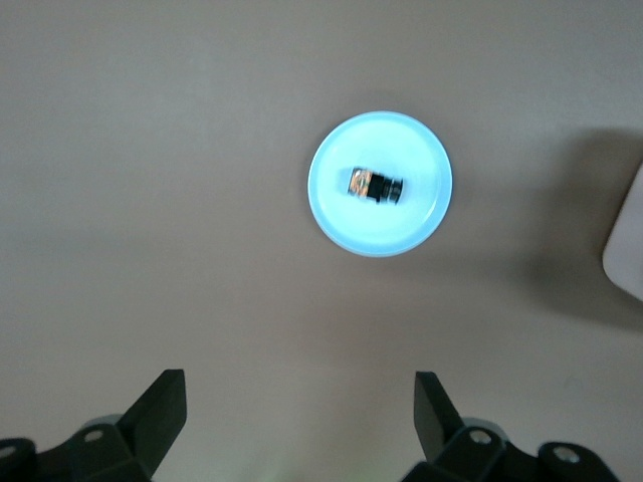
Q: need width of the plate
(in meters)
A: 0.187
